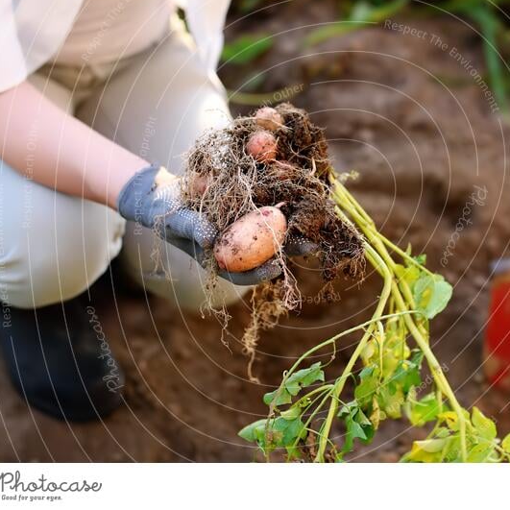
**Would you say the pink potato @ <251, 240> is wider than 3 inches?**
no

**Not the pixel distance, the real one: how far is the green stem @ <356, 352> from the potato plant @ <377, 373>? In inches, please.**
About 1.5 inches apart.

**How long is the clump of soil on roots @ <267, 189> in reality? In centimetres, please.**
Around 18.4 centimetres long.

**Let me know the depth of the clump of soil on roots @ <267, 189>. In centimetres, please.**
Maybe 119.4 centimetres.

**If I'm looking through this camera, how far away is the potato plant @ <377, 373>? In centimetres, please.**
The depth is 121.1 centimetres.

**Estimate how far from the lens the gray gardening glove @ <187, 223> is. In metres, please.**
Approximately 1.199 metres.

